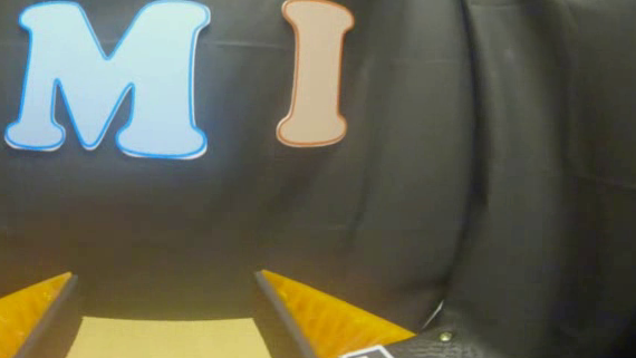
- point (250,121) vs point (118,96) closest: Point (118,96).
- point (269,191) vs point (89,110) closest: Point (89,110).
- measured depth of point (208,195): 62 cm.
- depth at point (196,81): 57 cm.
